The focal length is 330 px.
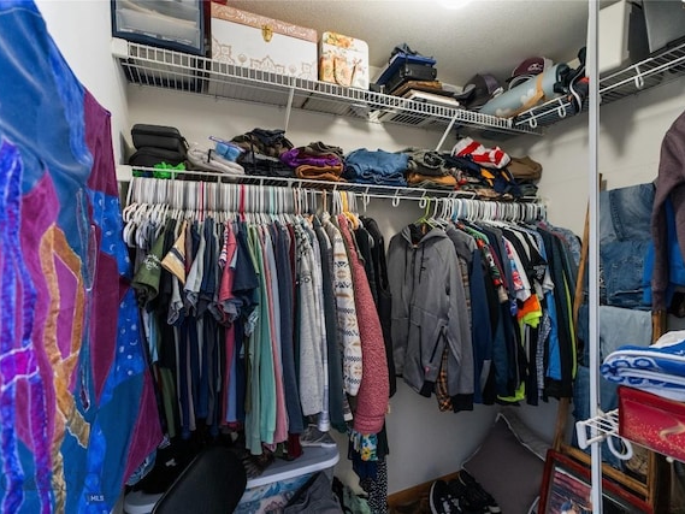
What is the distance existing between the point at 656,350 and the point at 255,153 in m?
1.37

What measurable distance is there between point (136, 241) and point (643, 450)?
2083 millimetres

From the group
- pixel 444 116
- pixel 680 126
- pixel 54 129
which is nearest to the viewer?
pixel 54 129

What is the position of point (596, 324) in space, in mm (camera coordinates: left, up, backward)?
(-507, -134, -653)

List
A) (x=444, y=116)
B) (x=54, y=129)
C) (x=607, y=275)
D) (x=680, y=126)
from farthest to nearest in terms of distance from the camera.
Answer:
(x=444, y=116)
(x=607, y=275)
(x=680, y=126)
(x=54, y=129)

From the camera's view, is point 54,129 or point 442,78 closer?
point 54,129

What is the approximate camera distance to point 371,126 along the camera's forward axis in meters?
1.93

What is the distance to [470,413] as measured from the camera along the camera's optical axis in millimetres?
2175

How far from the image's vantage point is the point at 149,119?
1508mm

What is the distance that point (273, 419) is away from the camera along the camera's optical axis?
3.68 feet

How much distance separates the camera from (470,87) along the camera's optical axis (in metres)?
1.92

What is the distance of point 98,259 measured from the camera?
714mm

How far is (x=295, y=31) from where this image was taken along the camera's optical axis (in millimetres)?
1441

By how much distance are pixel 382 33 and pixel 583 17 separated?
0.94 metres

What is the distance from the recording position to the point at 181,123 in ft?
5.10

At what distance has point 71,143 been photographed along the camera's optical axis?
0.54 meters

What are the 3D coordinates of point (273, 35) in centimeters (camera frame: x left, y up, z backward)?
(28, 92, -140)

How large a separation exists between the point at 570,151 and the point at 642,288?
2.95 ft

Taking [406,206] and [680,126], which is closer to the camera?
[680,126]

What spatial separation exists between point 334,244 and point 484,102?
136cm

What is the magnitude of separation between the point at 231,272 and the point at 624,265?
1.58 m

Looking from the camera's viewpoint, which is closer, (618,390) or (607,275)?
(618,390)

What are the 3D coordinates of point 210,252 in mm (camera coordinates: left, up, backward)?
(447, 16, -1143)
